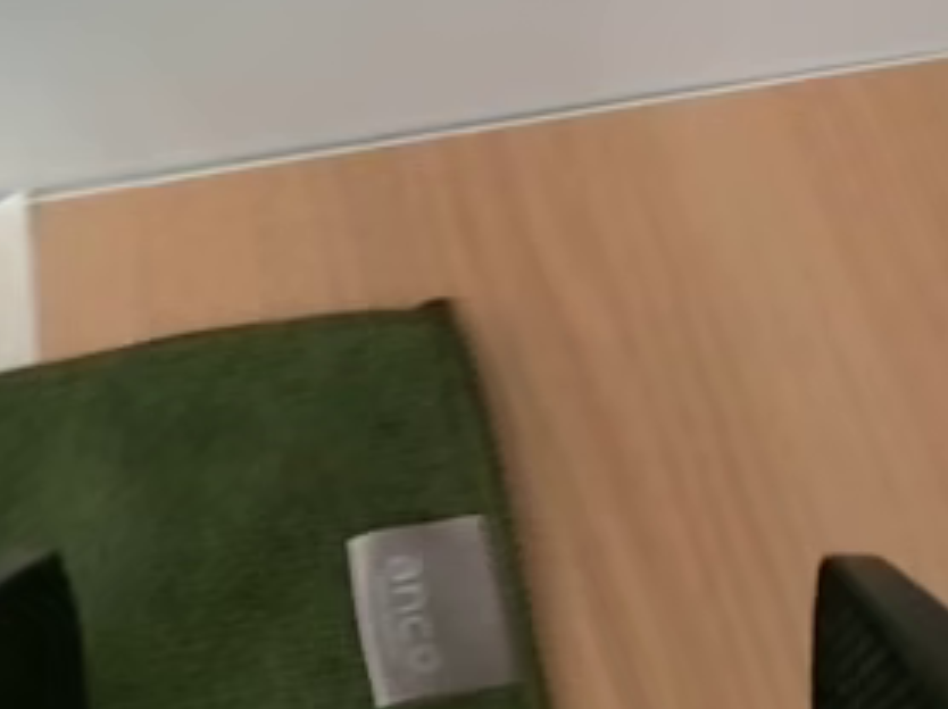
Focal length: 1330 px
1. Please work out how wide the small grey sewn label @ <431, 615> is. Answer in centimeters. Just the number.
2.6
